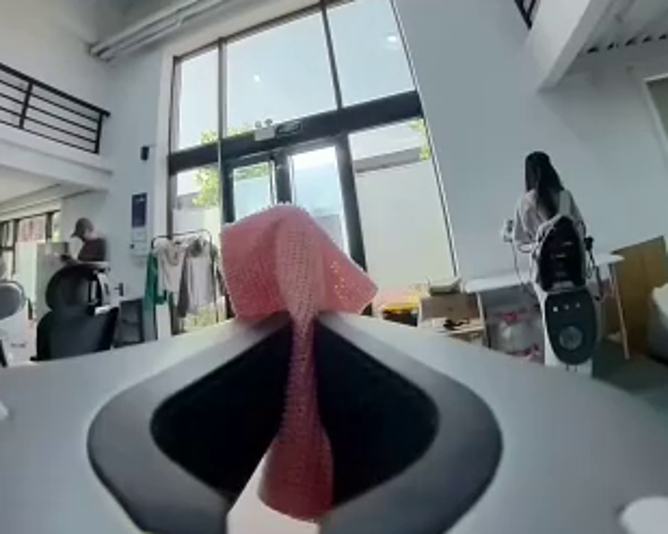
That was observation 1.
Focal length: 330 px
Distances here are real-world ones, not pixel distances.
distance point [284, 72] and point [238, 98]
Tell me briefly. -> 70 centimeters or so.
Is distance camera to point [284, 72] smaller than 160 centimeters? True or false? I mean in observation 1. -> False.
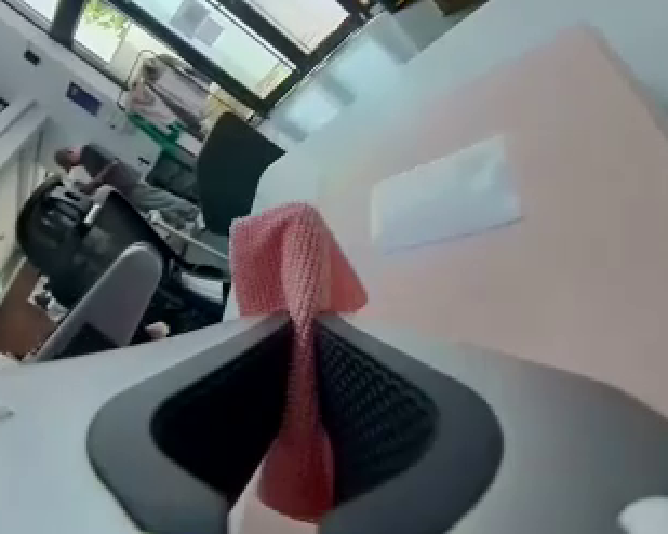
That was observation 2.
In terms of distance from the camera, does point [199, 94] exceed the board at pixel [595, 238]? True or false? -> True.
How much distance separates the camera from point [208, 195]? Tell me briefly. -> Approximately 93 centimeters.
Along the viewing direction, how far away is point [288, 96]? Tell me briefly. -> It's roughly 300 centimeters from the lens.
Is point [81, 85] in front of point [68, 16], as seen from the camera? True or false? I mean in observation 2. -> False.
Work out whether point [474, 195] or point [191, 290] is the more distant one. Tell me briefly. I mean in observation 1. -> I think point [191, 290].
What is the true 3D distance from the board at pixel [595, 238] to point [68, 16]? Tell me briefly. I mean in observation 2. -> Close to 429 centimeters.
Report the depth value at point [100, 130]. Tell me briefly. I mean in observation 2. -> About 326 centimeters.
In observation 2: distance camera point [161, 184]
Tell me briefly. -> Its depth is about 385 centimeters.
